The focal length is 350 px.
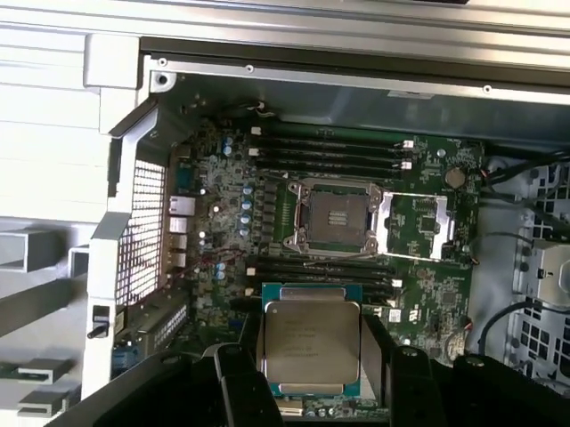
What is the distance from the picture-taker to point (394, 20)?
365mm

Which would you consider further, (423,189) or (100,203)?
(100,203)

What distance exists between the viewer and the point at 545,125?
0.280 meters

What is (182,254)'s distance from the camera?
340 mm

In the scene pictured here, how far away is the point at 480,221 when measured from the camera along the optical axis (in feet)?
1.211

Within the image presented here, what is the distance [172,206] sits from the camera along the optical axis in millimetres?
324

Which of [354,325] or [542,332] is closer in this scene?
[354,325]

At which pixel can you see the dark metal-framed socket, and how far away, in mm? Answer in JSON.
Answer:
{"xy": [337, 215], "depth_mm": 352}

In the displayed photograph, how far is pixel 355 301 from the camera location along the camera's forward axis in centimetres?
16.5

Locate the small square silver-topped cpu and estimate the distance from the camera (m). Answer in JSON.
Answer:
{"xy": [313, 339], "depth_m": 0.159}

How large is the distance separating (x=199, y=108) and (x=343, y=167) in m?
0.146

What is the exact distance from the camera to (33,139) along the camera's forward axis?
0.373 metres

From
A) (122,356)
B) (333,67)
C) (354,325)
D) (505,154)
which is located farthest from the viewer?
(505,154)

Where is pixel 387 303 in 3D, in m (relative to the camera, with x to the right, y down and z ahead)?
(0.098, 0.083, 0.338)

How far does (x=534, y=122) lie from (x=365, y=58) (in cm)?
16.8

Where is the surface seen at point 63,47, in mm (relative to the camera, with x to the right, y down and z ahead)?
(-236, -181, 369)

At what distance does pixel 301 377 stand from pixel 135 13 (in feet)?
1.286

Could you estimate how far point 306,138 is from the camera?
34.9cm

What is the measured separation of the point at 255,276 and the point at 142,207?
12.8cm
